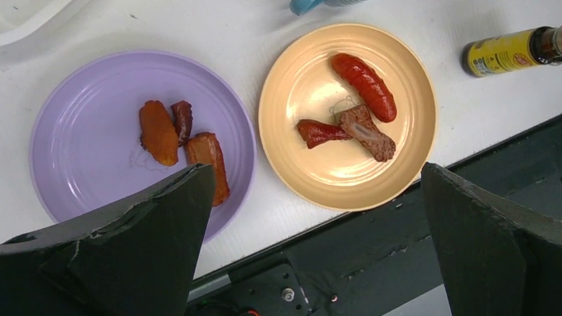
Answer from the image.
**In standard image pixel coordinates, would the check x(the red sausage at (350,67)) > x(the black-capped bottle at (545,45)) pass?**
no

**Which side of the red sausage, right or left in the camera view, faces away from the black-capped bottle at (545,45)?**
left

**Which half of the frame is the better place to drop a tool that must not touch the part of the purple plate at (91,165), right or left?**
right

